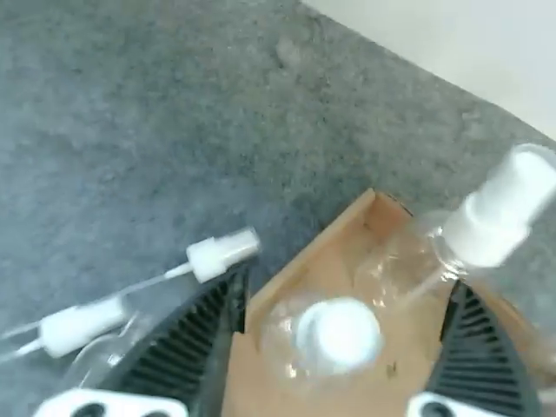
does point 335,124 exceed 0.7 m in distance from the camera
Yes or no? No.
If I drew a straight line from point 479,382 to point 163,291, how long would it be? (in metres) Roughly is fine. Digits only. 0.19
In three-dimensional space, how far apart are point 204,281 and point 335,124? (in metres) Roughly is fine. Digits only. 0.14
